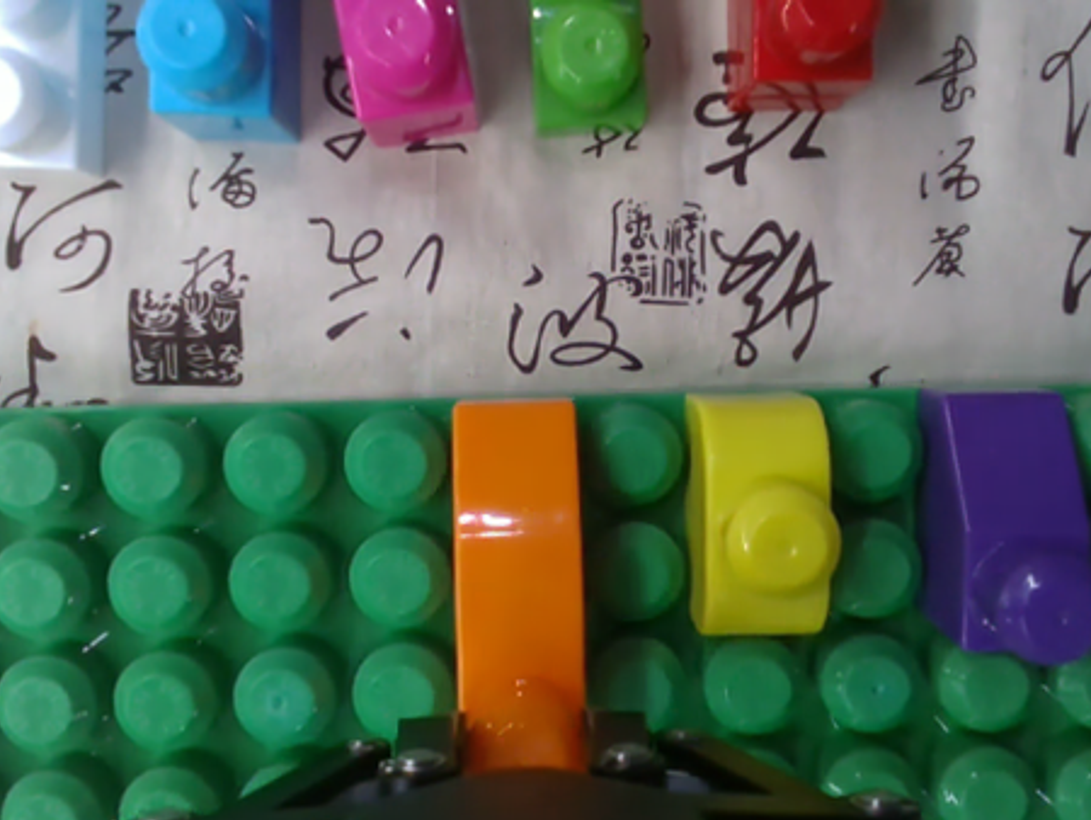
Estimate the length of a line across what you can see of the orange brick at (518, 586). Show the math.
Physical size ≈ 3.0 cm
Opposite edges: (458, 588), (581, 585)
Apparent size = √((581 - 458)² + (588 - 585)²) = 123 px
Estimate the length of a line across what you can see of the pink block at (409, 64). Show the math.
Physical size ≈ 2.9 cm
Opposite edges: (351, 76), (465, 53)
Apparent size = √((465 - 351)² + (76 - 53)²) = 116 px
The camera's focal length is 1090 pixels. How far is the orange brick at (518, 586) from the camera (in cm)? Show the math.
Distance = focal length · physical size / apparent size = 1090 · 3.0 / 123 = 26.6 cm
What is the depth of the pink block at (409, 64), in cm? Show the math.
Distance = focal length · physical size / apparent size = 1090 · 2.9 / 116 = 27.2 cm
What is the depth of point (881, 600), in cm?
29.2
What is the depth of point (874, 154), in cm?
32.1
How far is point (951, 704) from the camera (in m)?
0.297
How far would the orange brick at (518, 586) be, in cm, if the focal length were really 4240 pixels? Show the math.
Distance = focal length · physical size / apparent size = 4240 · 3.0 / 123 = 103.4 cm
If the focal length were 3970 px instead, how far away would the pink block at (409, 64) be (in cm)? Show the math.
Distance = focal length · physical size / apparent size = 3970 · 2.9 / 116 = 99.2 cm
